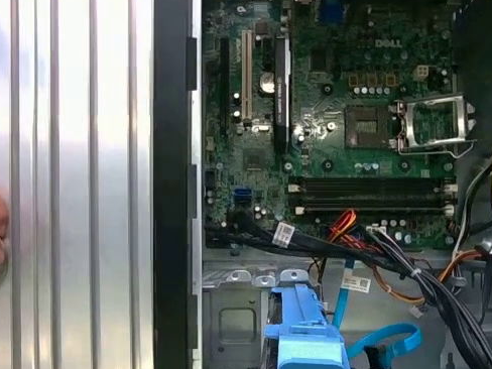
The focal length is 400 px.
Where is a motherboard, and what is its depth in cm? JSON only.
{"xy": [310, 82], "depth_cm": 39.0}
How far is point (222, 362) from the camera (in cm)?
39.4
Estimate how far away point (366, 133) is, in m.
0.387
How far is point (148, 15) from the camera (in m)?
0.405
